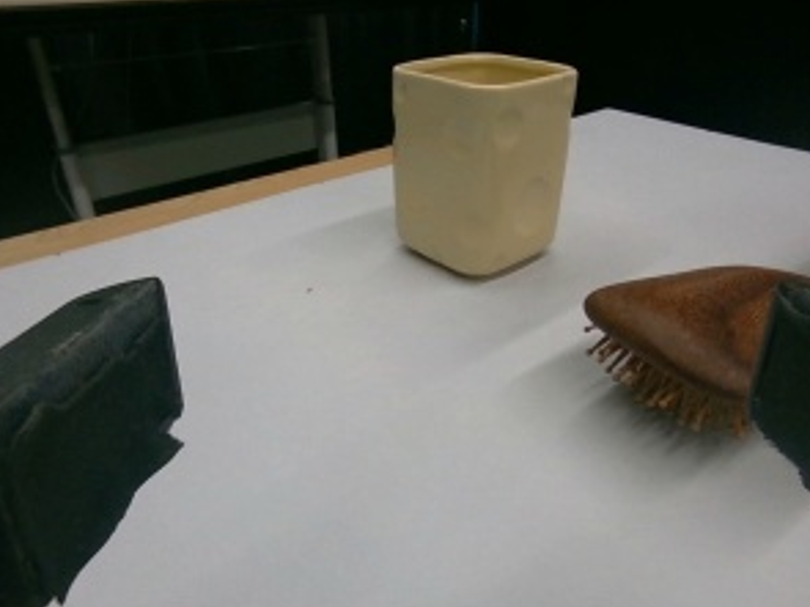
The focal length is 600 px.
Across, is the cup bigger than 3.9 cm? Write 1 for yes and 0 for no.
1
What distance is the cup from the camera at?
30.5 cm
